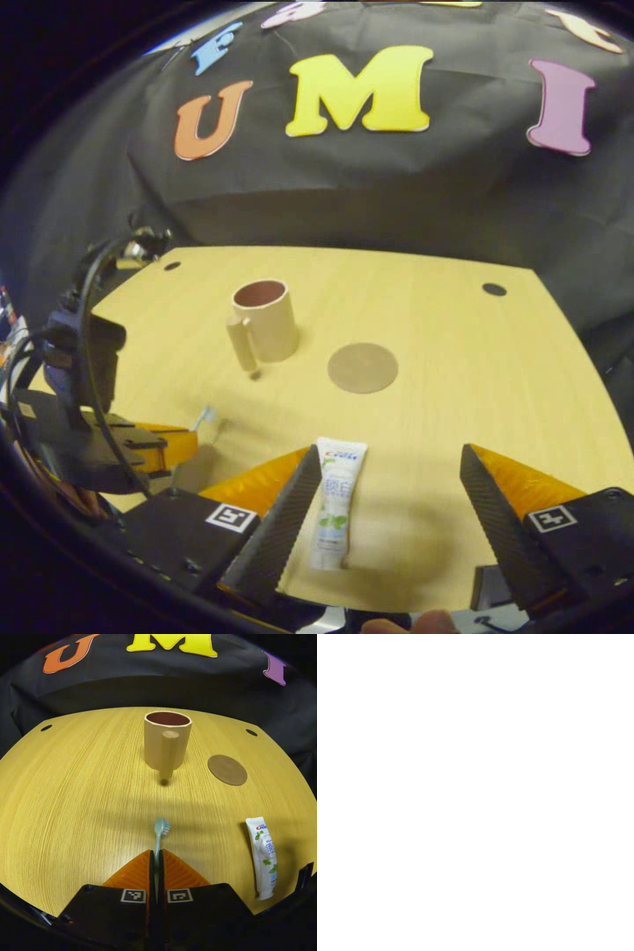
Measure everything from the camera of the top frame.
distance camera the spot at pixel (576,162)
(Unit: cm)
That's 34.3cm.
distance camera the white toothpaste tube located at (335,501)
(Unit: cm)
That's 21.2cm.
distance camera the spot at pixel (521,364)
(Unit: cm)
That's 33.2cm.
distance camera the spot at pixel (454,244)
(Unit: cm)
That's 62.5cm.
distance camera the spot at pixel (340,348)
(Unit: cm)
That's 41.1cm.
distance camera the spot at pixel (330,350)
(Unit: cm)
That's 41.0cm.
